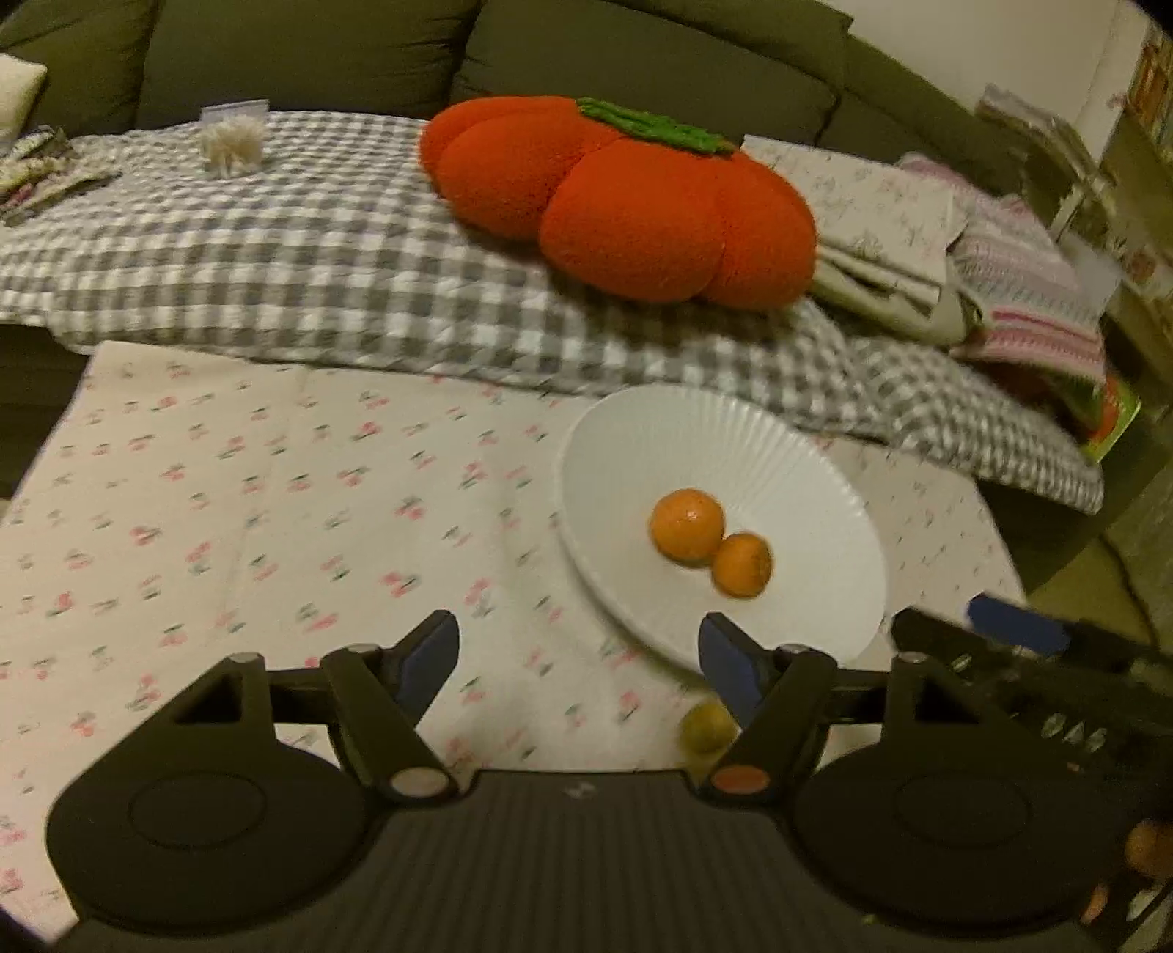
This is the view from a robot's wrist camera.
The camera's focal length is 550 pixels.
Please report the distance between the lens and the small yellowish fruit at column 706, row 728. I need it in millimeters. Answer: 237mm
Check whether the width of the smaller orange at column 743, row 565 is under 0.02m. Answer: No
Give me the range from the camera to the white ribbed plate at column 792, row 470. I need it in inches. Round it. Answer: 14in
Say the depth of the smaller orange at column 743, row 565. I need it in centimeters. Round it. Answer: 29cm
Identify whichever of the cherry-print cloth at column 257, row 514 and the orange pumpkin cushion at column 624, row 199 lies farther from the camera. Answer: The orange pumpkin cushion
